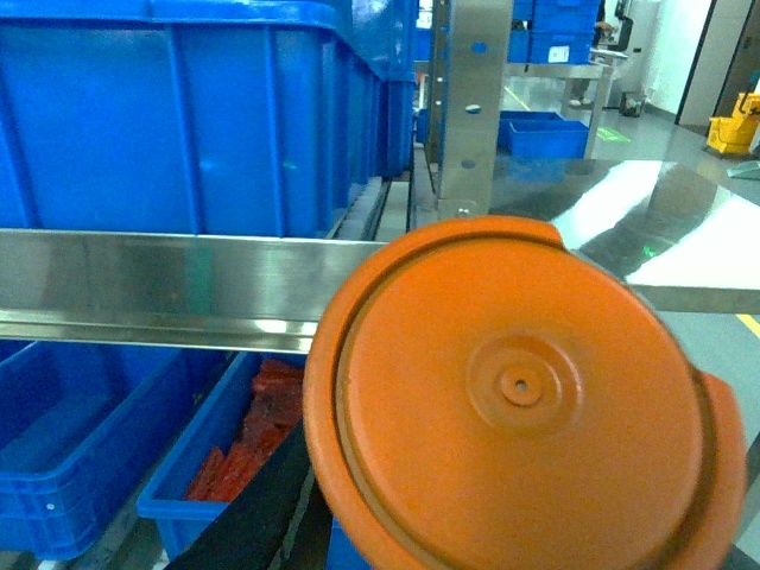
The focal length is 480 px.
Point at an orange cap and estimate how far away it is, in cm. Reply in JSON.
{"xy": [507, 416], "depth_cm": 6.5}
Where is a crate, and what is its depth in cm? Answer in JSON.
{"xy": [90, 412], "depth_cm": 101.5}
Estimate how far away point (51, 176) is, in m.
0.35
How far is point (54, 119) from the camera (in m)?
0.34
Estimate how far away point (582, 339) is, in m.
0.07
